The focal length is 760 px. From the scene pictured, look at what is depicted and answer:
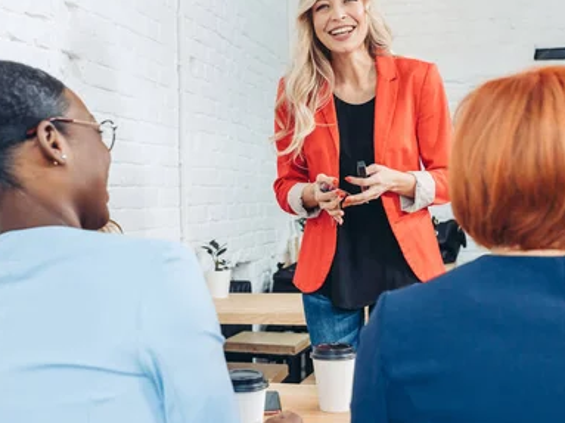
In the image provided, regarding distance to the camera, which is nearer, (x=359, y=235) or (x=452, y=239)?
(x=359, y=235)

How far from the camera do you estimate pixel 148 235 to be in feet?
10.9

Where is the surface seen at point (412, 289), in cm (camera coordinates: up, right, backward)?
(-9, 15, -86)

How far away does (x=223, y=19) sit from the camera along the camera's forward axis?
4.36 meters

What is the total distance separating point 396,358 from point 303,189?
121 cm

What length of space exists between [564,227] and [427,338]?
0.20 meters

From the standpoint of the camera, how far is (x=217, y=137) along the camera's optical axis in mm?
4250

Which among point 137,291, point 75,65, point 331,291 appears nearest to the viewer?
point 137,291

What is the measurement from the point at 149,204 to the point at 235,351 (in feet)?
2.72

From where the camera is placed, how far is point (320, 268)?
6.44ft

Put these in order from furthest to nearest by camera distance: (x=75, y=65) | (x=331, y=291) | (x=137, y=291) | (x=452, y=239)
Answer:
(x=452, y=239) → (x=75, y=65) → (x=331, y=291) → (x=137, y=291)

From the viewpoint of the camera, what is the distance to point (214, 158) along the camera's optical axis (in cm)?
420

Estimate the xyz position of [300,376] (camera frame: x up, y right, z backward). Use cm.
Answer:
(-87, 9, -402)

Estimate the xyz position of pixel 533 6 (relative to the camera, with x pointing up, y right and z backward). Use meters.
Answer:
(1.53, 1.87, -5.77)

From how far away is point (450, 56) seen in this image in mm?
5883

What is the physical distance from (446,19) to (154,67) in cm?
316

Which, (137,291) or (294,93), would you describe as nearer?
(137,291)

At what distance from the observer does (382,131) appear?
1982 millimetres

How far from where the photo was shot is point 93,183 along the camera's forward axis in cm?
101

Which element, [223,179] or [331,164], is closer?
[331,164]

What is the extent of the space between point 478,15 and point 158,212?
11.4 ft

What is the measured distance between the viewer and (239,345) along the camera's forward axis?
3598 millimetres

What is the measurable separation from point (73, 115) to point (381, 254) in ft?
3.73
